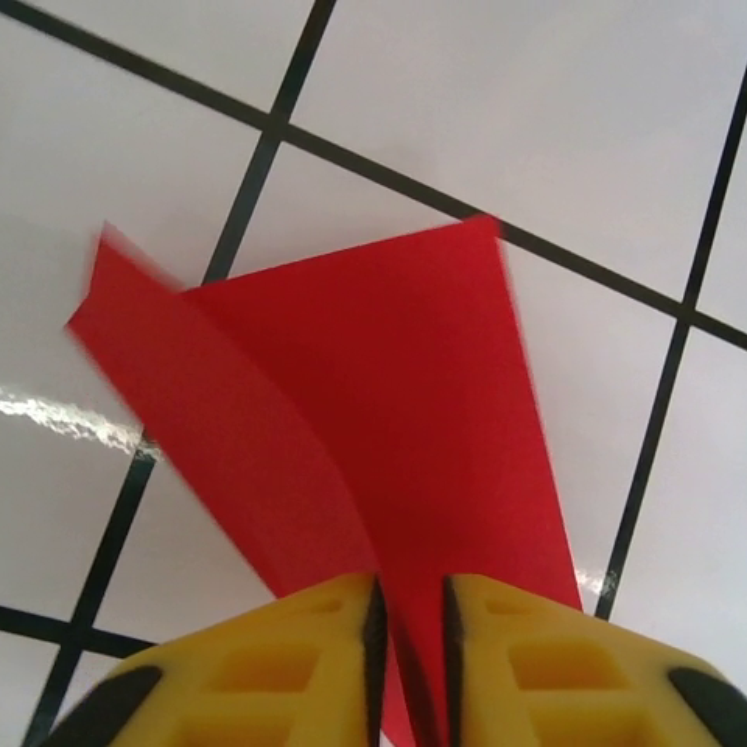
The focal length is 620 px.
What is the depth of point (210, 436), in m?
0.111
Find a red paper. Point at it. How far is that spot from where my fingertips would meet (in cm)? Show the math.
Where the fingertips would meet: at (415, 601), depth ≈ 9.4 cm
Red paper: at (338, 400), depth ≈ 11.8 cm
Ahead = object depth - fingertip depth = 11.8 - 9.4 = 2.4 cm
Right of the fingertips ≈ -1.4 cm
Down from the fingertips ≈ -3.0 cm
Distance = sqrt(ahead^2 + right^2 + down^2) = sqrt(2.4^2 + (-1.4)^2 + (-3.0)^2) = 4.1 cm
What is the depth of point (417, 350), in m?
0.122
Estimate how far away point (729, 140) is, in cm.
14.8
